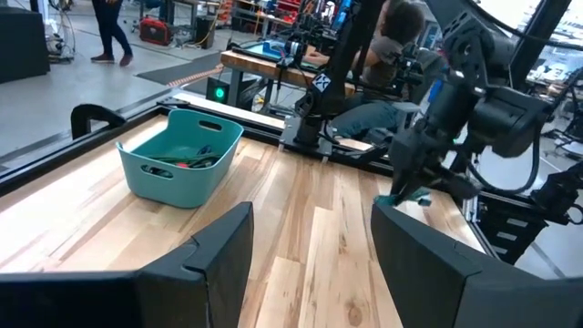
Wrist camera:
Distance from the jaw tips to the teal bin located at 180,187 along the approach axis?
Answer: 28.3 cm
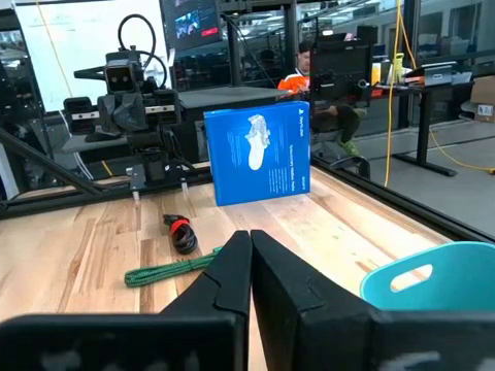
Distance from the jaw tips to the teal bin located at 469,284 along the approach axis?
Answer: 10.8 cm
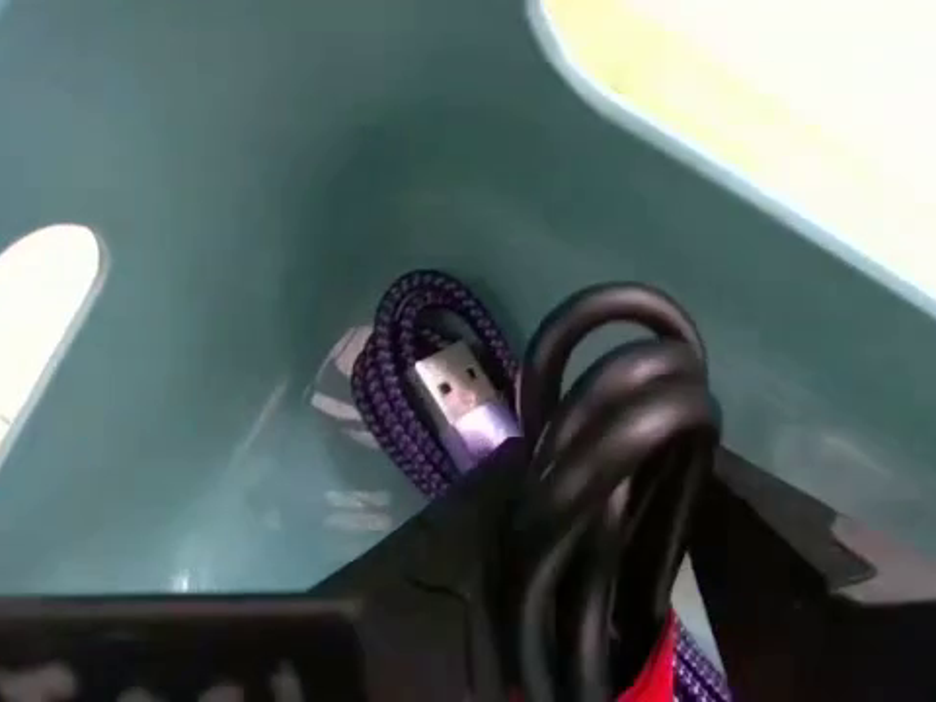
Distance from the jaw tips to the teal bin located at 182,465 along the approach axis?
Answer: 1.6 cm
